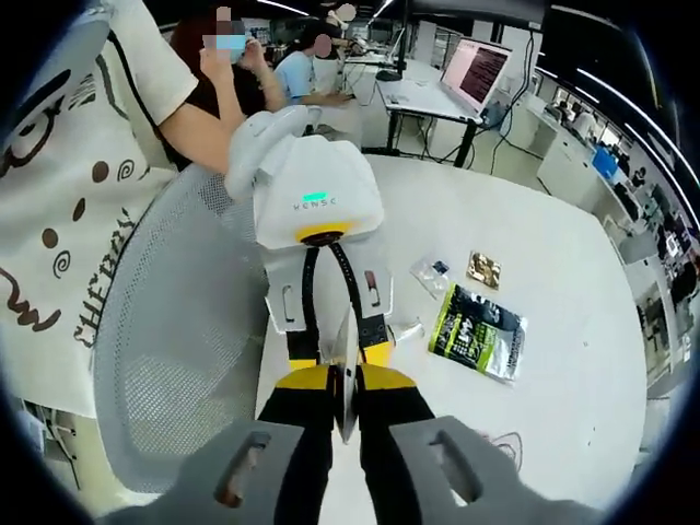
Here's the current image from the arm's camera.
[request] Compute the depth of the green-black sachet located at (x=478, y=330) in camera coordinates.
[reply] Around 27.9 centimeters
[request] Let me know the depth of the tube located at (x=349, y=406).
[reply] Around 8.6 centimeters
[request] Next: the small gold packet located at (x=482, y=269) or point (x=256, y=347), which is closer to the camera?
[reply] Point (x=256, y=347)
